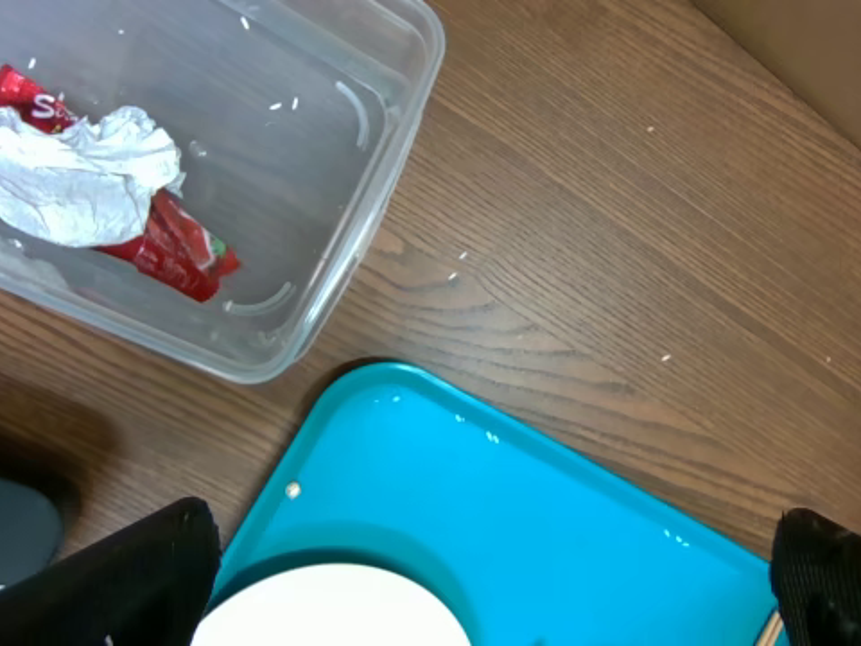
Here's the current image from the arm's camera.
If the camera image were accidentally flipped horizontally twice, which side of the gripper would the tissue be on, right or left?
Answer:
left
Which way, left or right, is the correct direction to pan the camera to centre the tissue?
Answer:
left
